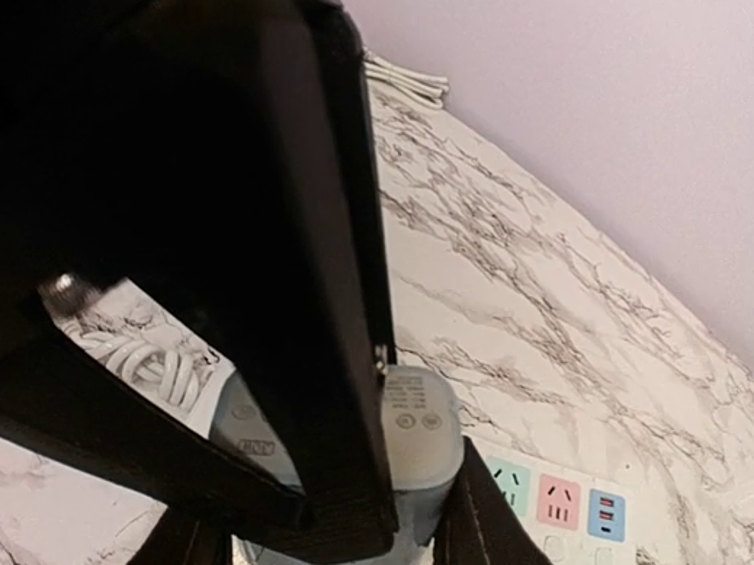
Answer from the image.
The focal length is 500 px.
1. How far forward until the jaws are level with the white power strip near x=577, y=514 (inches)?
Something like 3.1 in.
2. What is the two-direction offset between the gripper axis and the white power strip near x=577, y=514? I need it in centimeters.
Shift 16.4 cm to the right and 18.6 cm down.
